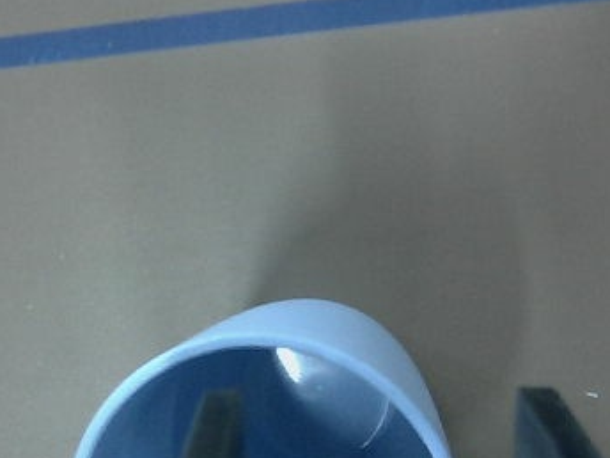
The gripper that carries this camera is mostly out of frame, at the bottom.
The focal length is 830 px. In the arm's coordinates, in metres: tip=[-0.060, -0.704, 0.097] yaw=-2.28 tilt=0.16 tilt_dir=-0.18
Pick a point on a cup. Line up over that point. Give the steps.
Cup: pixel (323, 350)
Spot straight below the gripper: (391, 350)
Offset right in the image ≈ -0.013 m
Offset up in the image ≈ 0.014 m
Image right, in the arm's axes = (cos(yaw), sin(yaw)) = (cos(-2.28), sin(-2.28)) = (-0.651, -0.759)
Image up, in the arm's axes = (-sin(yaw), cos(yaw)) = (0.759, -0.651)
Move = offset right × image right + offset up × image up = -0.013 × (-0.651, -0.759) + 0.014 × (0.759, -0.651) = (0.019, 0.001) m
New position = tip + move = (-0.060, -0.704) + (0.019, 0.001) = (-0.041, -0.703) m
Distance to move = √(0.019² + 0.001²) = 0.019 m
Lined up before moving (within 0.02 m)? 0.019 < 0.02, so yes
